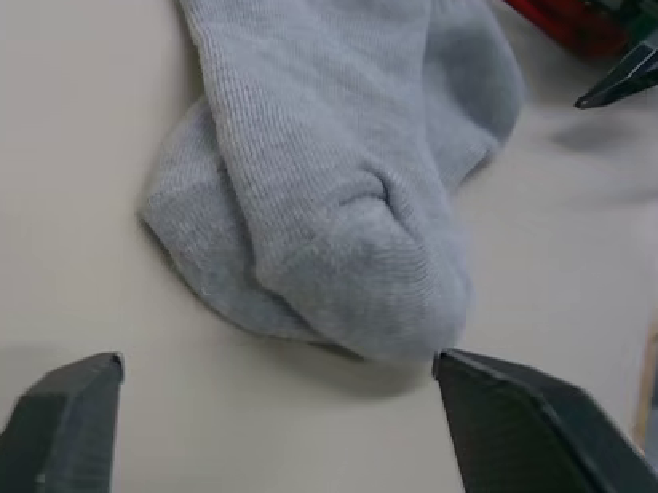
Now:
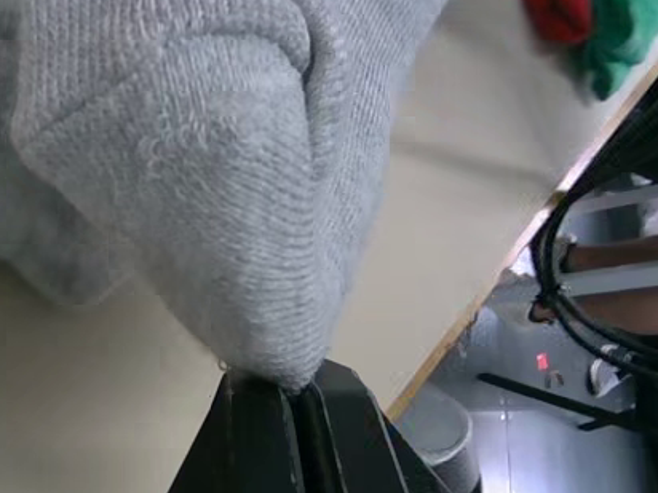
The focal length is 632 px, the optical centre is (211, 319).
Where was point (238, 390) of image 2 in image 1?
on the gripper
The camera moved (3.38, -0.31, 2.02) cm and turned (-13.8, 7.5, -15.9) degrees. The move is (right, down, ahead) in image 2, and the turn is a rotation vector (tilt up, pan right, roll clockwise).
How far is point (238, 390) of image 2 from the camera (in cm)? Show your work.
Same point in image 1: it moves with the camera, so can't triangulate
Estimated depth ~ 7.1 cm
